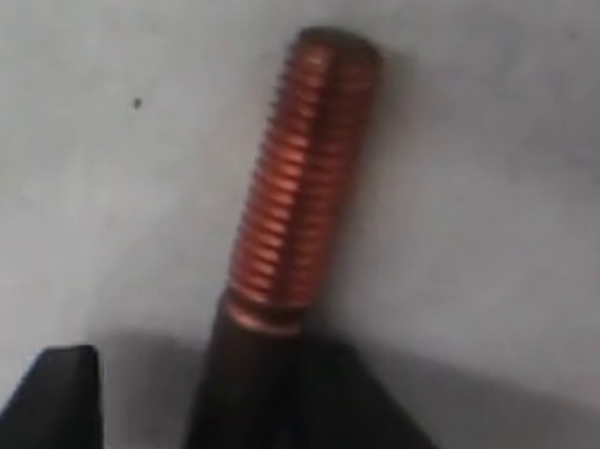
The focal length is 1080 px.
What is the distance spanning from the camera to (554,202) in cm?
10.9

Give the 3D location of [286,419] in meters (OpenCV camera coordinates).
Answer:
(-0.002, 0.020, 0.117)

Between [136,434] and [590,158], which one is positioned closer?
[590,158]

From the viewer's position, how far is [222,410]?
0.11m

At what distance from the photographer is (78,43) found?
110mm

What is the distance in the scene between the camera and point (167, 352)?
0.12m

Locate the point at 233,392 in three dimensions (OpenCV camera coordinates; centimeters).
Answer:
(-0.7, 1.7, 11.1)

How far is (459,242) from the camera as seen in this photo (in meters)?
0.11

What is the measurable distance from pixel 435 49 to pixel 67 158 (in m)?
0.04

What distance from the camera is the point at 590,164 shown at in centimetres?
10.7

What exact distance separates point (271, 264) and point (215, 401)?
16mm

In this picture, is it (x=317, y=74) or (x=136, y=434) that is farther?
(x=136, y=434)

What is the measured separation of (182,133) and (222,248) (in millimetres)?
13

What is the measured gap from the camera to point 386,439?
0.10 m

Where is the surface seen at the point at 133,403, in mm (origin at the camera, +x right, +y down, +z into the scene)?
(-19, 20, 126)

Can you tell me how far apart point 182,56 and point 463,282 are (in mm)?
36

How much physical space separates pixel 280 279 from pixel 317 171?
12 millimetres

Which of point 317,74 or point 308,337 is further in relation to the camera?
point 308,337

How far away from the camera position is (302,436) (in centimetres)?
11.3

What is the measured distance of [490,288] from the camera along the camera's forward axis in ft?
0.37
